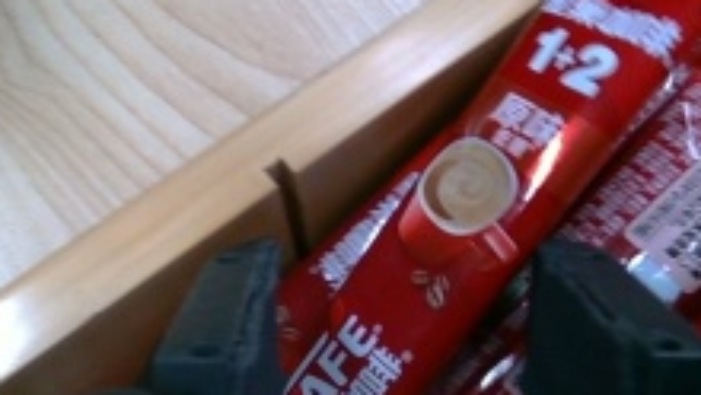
The distance separating the box wall at [119, 275] and the top sachet at [438, 291] is roughly five centimetres.
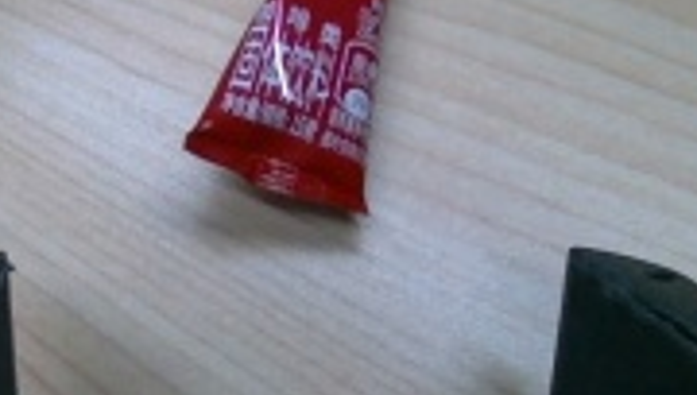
The distance separating the point at [555, 25] and the point at [362, 48] is roughly four centimetres.
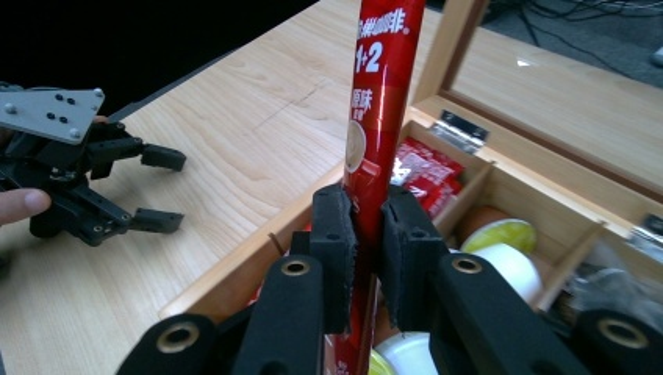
The distance separating the red sachet stick at [379, 117] and the point at [447, 341] is roughly five centimetres.
